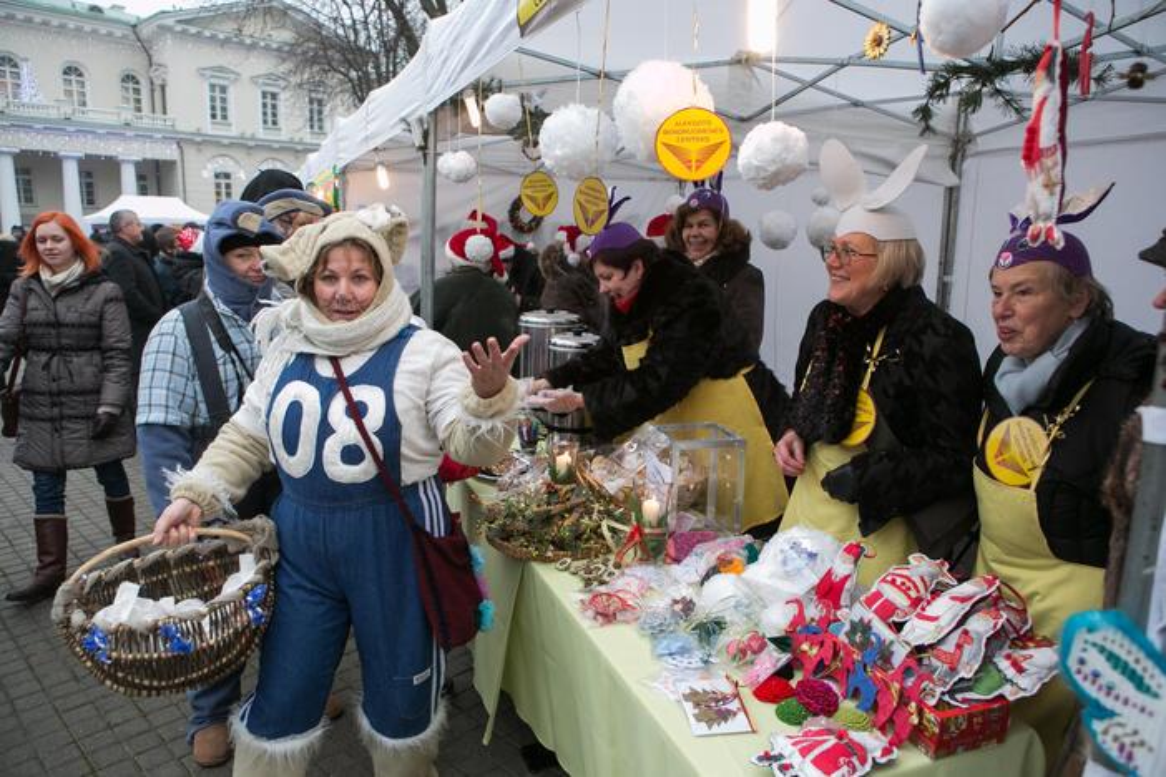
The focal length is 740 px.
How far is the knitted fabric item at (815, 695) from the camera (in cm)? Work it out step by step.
Edge pixels: (794, 696), (840, 696)
Actual size ≈ 9.2 cm
Size in pixels = 840 − 794 = 46 px
Distance = focal length × actual size ÷ size in pixels = 740 × 9.2 ÷ 46 = 148.0 cm
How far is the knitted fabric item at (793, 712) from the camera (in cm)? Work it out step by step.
Edge pixels: (778, 703), (800, 726)
Actual size ≈ 6.1 cm
Size in pixels = √((800 − 778)² + (726 − 703)²) = 32 px
Distance = focal length × actual size ÷ size in pixels = 740 × 6.1 ÷ 32 = 141.1 cm
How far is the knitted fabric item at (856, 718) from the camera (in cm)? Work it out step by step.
Edge pixels: (838, 708), (873, 728)
Actual size ≈ 7.5 cm
Size in pixels = √((873 − 838)² + (728 − 708)²) = 40 px
Distance = focal length × actual size ÷ size in pixels = 740 × 7.5 ÷ 40 = 138.8 cm
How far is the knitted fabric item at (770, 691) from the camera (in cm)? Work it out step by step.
Edge pixels: (752, 690), (794, 690)
Actual size ≈ 8.8 cm
Size in pixels = 794 − 752 = 42 px
Distance = focal length × actual size ÷ size in pixels = 740 × 8.8 ÷ 42 = 155.0 cm
